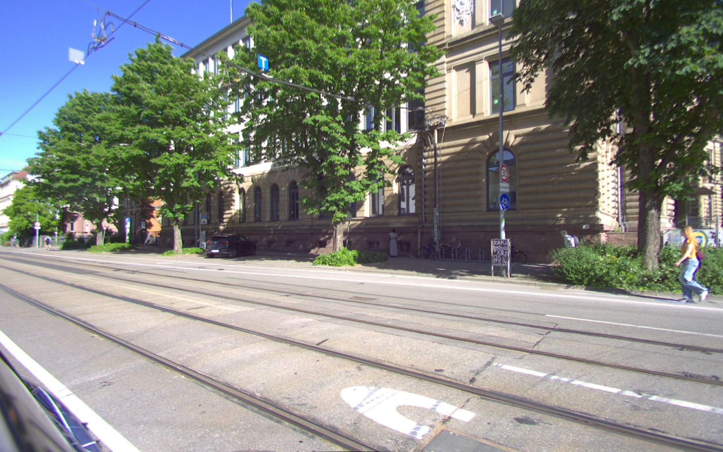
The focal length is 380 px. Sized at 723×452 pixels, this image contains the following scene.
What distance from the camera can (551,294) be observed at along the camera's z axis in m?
9.51

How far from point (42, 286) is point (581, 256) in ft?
53.3

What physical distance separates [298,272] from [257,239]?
1606 cm

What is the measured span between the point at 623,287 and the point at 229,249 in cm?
2092

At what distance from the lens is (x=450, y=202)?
1996 cm

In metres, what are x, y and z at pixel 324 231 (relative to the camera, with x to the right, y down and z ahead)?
(-2.19, 0.45, 25.88)

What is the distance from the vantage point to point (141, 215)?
4749 centimetres

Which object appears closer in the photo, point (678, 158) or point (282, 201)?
point (678, 158)

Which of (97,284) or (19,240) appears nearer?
(97,284)

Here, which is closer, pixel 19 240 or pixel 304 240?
pixel 304 240

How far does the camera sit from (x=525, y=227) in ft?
57.2

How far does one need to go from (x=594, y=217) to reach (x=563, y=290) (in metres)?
7.04

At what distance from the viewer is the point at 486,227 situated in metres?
18.6

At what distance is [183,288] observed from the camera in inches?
430

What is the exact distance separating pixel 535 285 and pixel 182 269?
1503 centimetres

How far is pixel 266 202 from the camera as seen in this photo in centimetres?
3042

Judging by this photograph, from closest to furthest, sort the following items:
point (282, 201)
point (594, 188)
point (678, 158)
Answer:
point (678, 158) → point (594, 188) → point (282, 201)

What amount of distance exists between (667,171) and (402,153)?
44.9 ft

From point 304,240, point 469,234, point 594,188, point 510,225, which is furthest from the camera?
point 304,240

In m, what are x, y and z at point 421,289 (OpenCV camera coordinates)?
(1.82, 1.75, 10.44)

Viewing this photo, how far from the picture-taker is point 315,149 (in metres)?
17.3

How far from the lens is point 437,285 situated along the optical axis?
1129 centimetres

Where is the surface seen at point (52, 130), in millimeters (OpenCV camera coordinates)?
(-30151, -9030, 37275)
